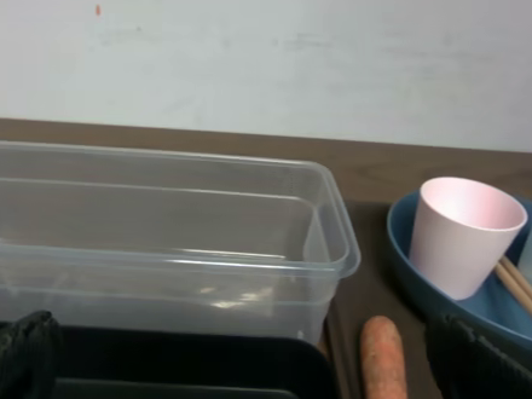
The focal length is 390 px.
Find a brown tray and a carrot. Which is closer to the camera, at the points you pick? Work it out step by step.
Brown tray: pixel (369, 296), depth ≈ 32.8 cm
Carrot: pixel (382, 368), depth ≈ 24.4 cm
Depths: 24.4 < 32.8
Closer: carrot
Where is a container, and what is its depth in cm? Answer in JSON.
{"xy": [140, 240], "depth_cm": 36.2}
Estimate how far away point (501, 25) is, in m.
0.53
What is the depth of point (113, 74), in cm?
56.9
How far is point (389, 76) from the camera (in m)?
0.57
